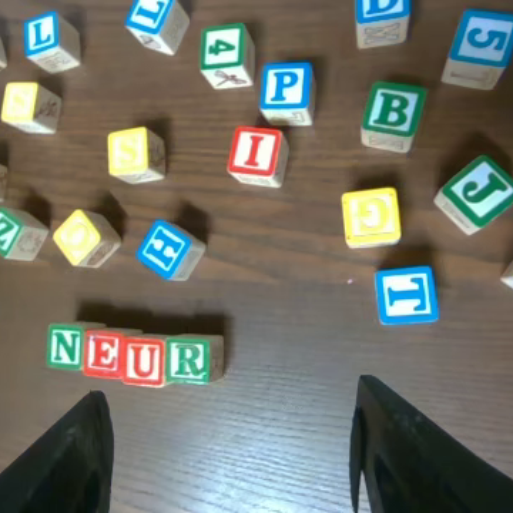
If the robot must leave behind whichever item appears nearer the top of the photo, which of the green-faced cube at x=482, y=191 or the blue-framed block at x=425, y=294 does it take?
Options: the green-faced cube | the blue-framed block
the blue-framed block
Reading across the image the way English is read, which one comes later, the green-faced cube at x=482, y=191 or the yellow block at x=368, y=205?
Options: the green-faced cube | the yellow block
the green-faced cube
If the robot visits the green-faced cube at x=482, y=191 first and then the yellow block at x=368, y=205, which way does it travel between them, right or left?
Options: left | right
left
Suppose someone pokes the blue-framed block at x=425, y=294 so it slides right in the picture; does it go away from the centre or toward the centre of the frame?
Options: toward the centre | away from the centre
away from the centre
